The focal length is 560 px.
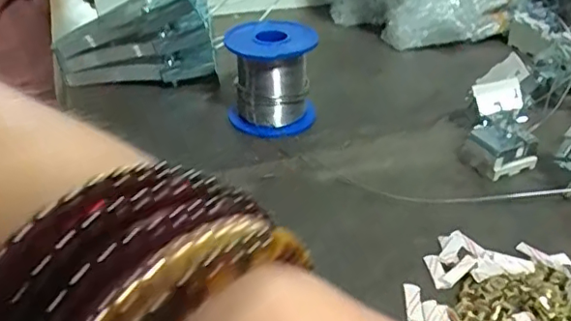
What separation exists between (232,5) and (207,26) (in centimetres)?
5.1

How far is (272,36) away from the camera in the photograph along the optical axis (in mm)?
409

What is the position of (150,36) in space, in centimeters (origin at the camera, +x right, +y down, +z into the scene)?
(-10.8, -10.0, 45.1)

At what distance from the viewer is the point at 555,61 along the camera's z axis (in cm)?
41.4

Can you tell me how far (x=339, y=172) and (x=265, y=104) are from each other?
0.082 m

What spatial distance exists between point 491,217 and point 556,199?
46 millimetres

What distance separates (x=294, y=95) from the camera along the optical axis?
40.8 cm

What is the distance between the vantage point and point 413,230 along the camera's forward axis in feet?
1.059

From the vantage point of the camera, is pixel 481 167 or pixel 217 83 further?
pixel 217 83

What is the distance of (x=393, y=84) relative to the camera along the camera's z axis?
1.562 feet

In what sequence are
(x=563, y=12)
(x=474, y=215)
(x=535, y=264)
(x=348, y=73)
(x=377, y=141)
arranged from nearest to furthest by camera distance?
1. (x=535, y=264)
2. (x=474, y=215)
3. (x=377, y=141)
4. (x=348, y=73)
5. (x=563, y=12)

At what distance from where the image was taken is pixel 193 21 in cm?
45.3

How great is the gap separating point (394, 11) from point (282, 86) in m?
0.197

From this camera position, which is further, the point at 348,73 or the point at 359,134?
the point at 348,73

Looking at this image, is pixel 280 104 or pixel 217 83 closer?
pixel 280 104

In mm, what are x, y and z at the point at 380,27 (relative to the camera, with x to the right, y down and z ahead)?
(97, -135, 570)

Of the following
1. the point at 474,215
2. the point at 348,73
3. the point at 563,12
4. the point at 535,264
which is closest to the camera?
the point at 535,264

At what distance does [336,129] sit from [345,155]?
0.038 meters

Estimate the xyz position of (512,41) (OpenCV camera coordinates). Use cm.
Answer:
(21.9, -11.5, 54.2)

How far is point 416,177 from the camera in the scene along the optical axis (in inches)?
14.24

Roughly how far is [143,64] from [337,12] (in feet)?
0.771

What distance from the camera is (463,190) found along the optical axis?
0.352m

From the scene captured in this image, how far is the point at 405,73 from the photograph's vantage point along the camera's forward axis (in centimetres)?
49.7
